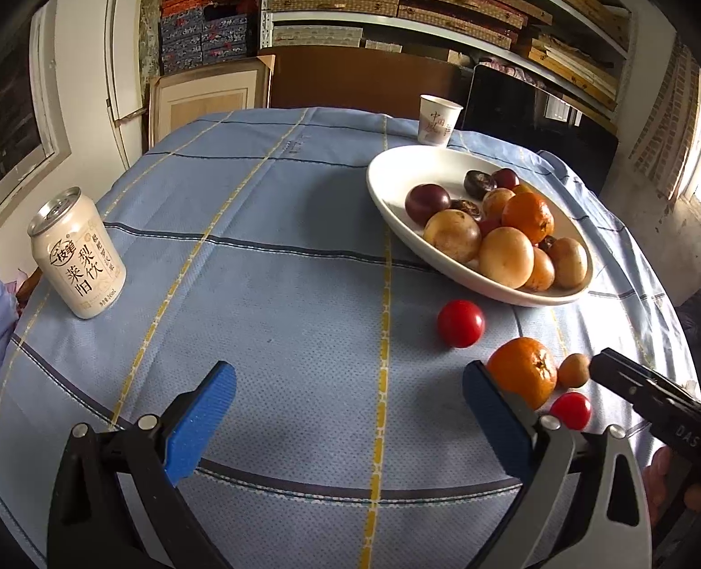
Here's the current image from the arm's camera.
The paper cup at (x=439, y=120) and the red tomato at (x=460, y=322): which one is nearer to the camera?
red tomato
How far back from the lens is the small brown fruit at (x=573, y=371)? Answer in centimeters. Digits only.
14.6
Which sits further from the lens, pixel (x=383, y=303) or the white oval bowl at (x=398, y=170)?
white oval bowl at (x=398, y=170)
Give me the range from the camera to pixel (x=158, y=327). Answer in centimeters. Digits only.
15.9
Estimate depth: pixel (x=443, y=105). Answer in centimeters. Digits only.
35.4
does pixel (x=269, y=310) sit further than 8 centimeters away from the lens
yes
